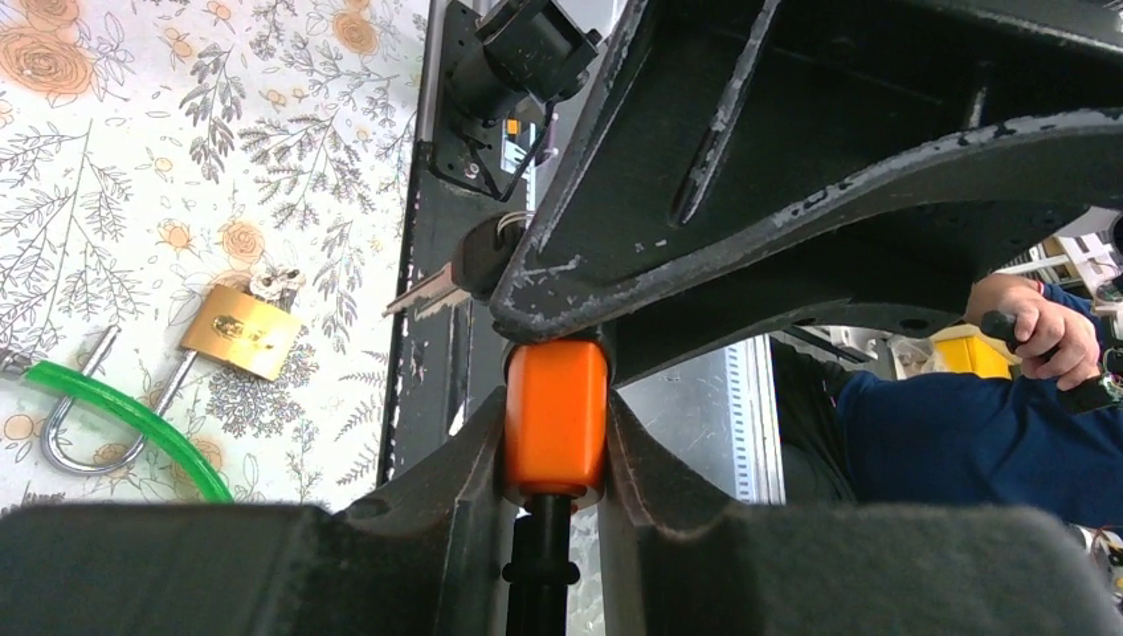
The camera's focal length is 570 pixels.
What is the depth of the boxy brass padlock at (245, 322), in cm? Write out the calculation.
True size: about 4.4 cm
Edge pixels: (229, 362), (255, 298)
Apparent size = sqrt((255 - 229)^2 + (362 - 298)^2) = 69 px
Distance = focal length * true size / apparent size = 570 * 4.4 / 69 = 36.3 cm
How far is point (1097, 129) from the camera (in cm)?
8.8
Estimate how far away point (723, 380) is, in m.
0.752
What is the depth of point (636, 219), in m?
0.105
